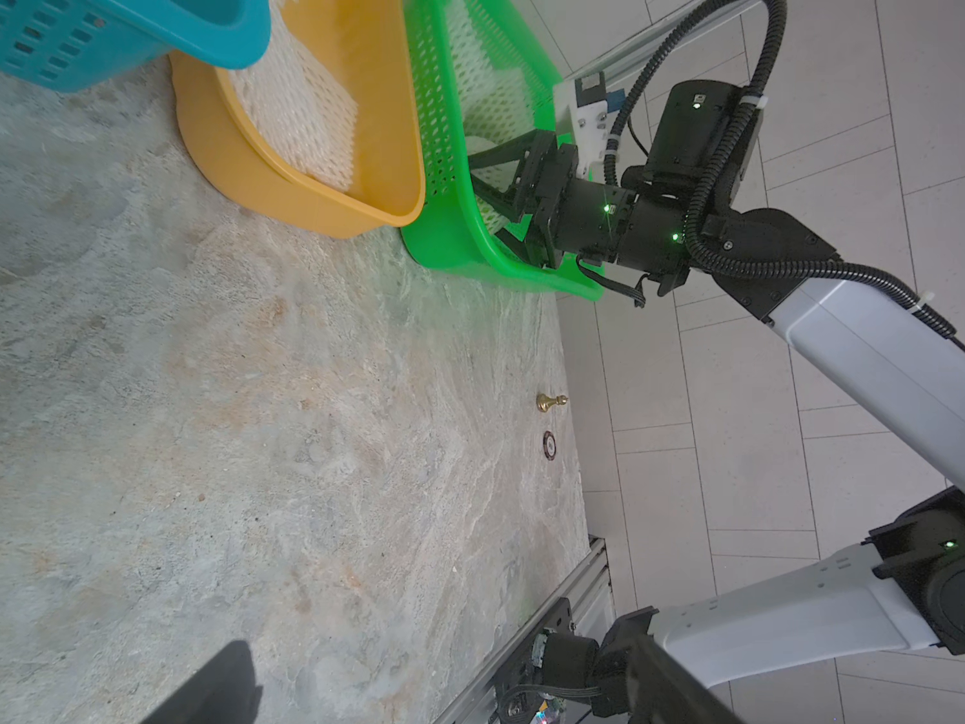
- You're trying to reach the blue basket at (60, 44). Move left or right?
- Left
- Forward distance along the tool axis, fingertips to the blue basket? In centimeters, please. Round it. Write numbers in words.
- Fourteen centimetres
